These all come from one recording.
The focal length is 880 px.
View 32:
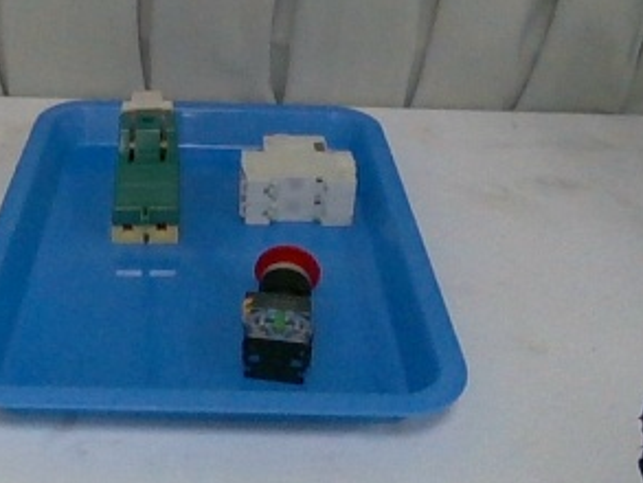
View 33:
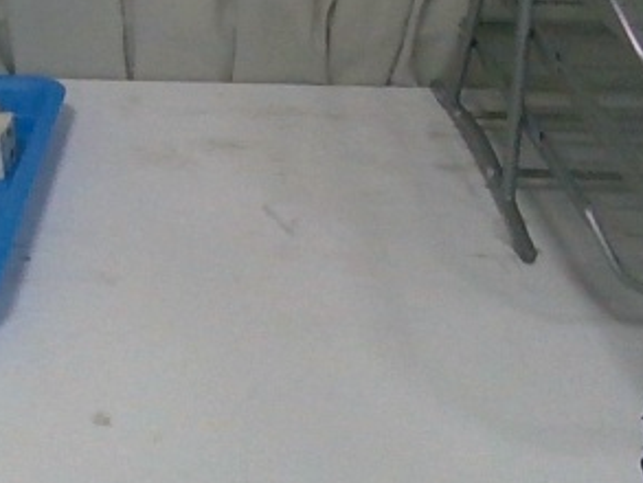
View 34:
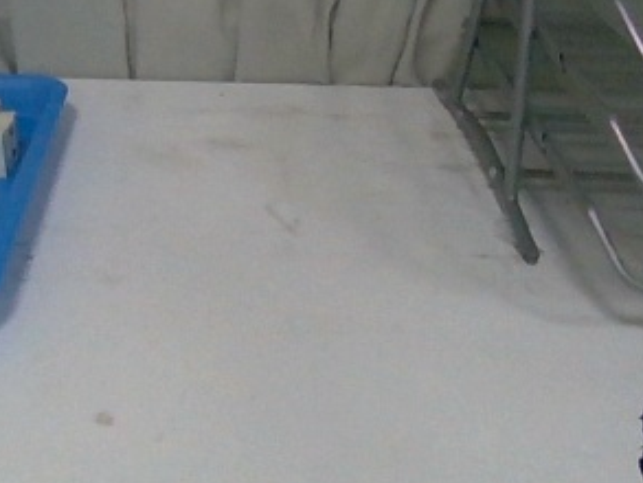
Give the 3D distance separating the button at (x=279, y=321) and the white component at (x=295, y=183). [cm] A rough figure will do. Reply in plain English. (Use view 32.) About 14 centimeters.
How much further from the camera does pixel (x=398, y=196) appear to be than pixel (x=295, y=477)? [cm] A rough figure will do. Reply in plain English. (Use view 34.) My estimate is 23 centimeters.
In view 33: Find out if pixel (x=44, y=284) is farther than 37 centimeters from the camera yes
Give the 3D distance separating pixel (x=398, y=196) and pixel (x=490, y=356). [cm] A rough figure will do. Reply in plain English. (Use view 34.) Looks like 17 centimeters.
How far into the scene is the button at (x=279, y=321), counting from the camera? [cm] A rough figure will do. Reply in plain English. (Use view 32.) Somewhere near 47 centimeters.
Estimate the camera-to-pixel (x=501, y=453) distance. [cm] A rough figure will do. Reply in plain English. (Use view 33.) Estimated at 46 centimeters.
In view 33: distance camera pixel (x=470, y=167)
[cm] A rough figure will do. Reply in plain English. The depth is 70 centimeters.
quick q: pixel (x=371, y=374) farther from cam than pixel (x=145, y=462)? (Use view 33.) yes
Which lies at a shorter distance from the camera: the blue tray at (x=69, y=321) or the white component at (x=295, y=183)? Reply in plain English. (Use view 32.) The blue tray is in front.
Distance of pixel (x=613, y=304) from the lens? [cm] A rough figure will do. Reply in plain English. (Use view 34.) I'd say 57 centimeters.
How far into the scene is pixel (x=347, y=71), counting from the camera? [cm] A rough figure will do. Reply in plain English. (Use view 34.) Close to 81 centimeters.
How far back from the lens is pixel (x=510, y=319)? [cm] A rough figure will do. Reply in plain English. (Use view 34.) It's 55 centimeters away.
